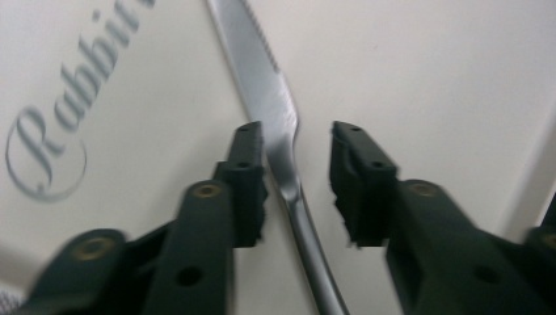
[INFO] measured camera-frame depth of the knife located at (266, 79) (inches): 5.1
